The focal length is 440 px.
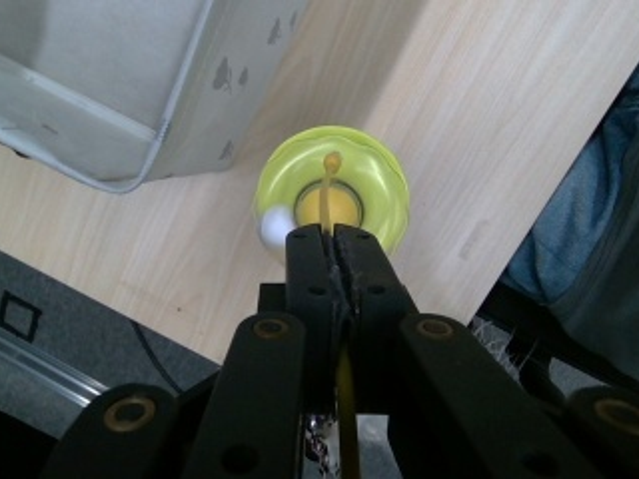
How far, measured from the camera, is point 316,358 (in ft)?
0.282

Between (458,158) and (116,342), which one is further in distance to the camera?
(116,342)

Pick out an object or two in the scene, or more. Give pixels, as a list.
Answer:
- stick (326,184)
- disc (376,190)

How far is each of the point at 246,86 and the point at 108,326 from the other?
1040 mm

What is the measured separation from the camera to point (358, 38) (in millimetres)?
365

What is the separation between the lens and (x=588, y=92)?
1.202 ft

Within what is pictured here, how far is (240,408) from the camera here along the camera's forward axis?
0.183ft

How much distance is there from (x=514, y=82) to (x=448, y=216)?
12.1 cm

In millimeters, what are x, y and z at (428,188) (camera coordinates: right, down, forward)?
(95, -45, 388)

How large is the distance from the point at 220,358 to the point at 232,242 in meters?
0.122

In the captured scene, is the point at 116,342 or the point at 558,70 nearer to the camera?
the point at 558,70

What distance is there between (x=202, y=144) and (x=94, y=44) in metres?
0.193

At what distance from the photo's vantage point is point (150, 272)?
1.371 feet

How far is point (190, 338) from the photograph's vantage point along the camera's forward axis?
43.0 centimetres

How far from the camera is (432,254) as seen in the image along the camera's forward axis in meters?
0.400

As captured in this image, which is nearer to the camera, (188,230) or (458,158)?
(458,158)

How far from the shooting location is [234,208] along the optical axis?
40.0 centimetres

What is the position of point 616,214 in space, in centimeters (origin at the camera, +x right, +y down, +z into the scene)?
(26.7, -2.3, 40.9)
